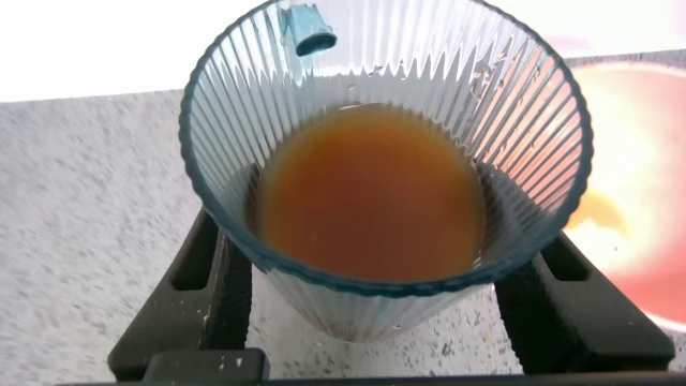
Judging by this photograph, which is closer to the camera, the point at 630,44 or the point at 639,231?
the point at 639,231

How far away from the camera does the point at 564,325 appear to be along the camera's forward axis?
0.069 meters

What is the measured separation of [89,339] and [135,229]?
0.257 feet

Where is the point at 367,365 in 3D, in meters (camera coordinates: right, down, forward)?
(0.019, 0.105, 0.209)

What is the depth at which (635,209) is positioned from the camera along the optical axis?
0.224m

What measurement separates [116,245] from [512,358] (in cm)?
28.2

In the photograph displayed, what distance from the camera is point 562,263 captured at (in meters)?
0.082

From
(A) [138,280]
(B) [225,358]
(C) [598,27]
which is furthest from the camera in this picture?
(C) [598,27]

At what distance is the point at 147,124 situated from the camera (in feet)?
1.014

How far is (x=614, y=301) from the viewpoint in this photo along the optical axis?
0.071 m

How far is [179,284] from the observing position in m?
0.079

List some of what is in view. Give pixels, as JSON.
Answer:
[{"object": "liquid", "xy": [370, 193]}]

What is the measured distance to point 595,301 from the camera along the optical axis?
0.071 m

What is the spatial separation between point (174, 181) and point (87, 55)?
0.452 feet

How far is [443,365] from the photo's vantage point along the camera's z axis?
205 mm

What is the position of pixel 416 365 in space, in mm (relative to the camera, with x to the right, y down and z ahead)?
(48, 104, 207)

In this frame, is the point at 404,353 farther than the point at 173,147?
No

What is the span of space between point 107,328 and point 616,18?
44.5 centimetres
